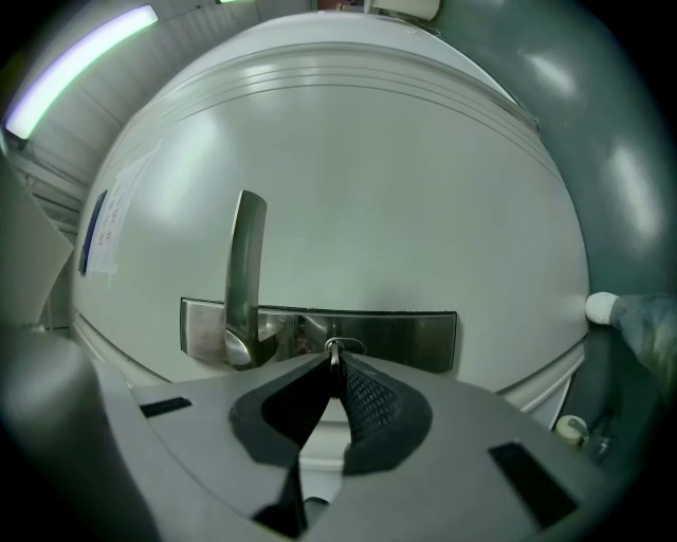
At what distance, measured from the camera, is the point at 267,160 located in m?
0.18

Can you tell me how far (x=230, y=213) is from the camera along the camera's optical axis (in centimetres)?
16.9

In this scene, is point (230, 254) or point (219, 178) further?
point (219, 178)

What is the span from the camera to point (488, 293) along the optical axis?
161 millimetres

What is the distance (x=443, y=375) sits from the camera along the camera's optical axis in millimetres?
145

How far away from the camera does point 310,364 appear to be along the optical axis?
89 mm

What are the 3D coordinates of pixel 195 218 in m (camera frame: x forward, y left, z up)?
(0.168, 0.196, 0.076)

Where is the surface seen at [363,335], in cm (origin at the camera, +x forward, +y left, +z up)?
(14.5, -2.3, -5.7)

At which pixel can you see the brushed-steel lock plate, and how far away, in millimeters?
(407, 337), 147 millimeters

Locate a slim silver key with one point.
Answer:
(334,349)

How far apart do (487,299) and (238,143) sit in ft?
1.39

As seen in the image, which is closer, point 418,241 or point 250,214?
point 250,214

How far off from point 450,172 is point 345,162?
0.509 ft

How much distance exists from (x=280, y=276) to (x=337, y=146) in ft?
0.62

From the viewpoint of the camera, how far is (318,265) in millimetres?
161

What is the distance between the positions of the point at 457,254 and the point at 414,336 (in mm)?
110

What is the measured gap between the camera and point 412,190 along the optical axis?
0.581 ft

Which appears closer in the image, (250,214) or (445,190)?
(250,214)

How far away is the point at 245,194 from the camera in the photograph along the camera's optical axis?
9.9cm
